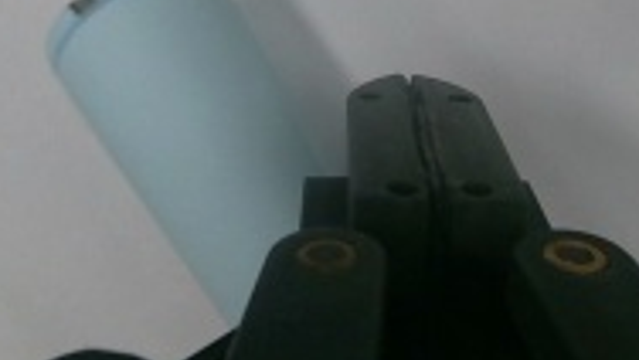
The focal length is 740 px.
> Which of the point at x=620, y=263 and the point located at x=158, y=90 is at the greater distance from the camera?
the point located at x=158, y=90
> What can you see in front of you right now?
I see my dark gripper in front of a smooth light blue object lying on a plain pale surface.
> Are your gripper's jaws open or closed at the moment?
My gripper is closed, with its two fingers pressed together.
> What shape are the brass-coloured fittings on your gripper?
Round, like rings.
